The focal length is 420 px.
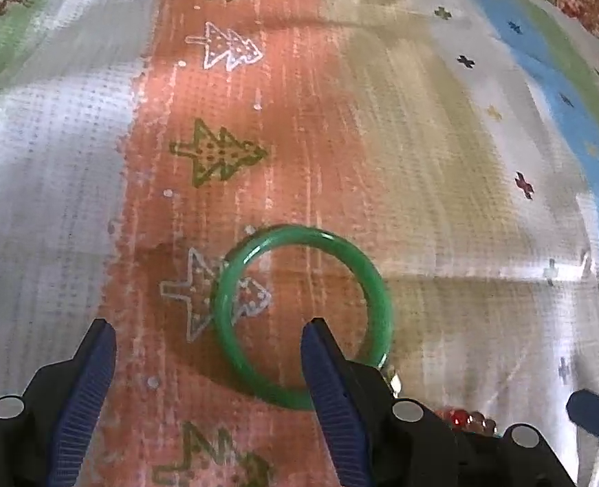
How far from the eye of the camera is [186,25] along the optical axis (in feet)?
0.703

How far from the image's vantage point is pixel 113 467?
0.117 metres

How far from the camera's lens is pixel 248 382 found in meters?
0.148

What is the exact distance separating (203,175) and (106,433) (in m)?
0.113

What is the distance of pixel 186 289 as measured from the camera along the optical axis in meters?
0.155

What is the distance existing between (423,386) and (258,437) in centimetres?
7.4

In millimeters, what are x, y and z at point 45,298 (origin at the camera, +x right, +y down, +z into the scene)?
(-91, 21, 133)

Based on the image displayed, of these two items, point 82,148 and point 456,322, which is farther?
point 456,322

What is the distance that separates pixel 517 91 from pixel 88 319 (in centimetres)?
34.1

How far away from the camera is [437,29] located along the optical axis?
30.6cm

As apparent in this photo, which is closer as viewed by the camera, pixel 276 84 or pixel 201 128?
pixel 201 128

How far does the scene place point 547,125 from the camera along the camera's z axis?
0.294 m

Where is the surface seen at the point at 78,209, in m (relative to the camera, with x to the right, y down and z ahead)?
(-0.087, -0.013, 0.151)

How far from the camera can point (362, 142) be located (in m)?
0.217

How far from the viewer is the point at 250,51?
22.0 centimetres

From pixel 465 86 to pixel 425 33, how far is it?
0.058 m

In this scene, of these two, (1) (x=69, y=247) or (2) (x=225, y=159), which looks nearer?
(1) (x=69, y=247)
